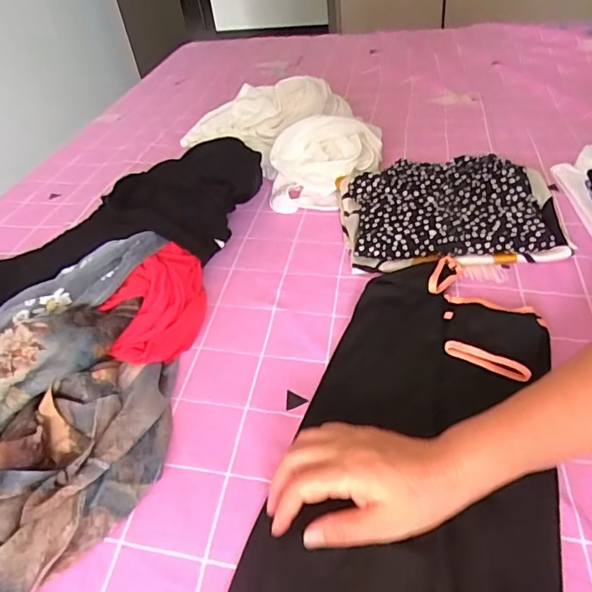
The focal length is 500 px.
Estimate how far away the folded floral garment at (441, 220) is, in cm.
71.9
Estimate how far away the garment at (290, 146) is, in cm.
91.9
